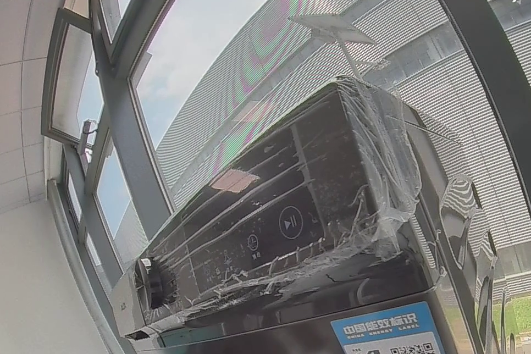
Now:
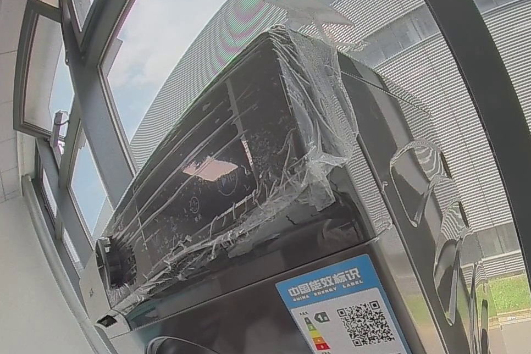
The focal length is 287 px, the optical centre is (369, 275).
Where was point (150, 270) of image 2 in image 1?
[196, 296]
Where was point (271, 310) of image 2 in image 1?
[322, 344]
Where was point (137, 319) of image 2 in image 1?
[174, 338]
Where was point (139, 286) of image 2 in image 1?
[182, 309]
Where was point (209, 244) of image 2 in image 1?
[267, 281]
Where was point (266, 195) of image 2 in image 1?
[333, 244]
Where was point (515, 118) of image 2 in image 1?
out of view
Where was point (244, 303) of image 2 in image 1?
[292, 336]
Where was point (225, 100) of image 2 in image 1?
[290, 145]
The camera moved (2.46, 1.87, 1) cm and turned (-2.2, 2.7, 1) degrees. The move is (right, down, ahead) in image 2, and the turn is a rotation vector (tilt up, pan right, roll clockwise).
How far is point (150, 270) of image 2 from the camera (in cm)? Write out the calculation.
In image 1: (196, 296)
Lens distortion: too large to triangulate
Estimated depth ≈ 20.8 cm
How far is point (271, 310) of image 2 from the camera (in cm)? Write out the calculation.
In image 1: (322, 344)
Lens distortion: small
Corrected for the turn = (322, 344) rotated by (2.2, -2.7, -1) degrees = (310, 334)
Shift in x = 310 − 271 = 39 px
Pixels from centre = 310 − 369 = -59 px
Depth = (focal length × move right − pixels from centre × move ahead) / shift = (287 × 2.46 − (-59) × 1) / 39 = (706.02 − (-59)) / 39 = 765.02 / 39 = 19.6 cm
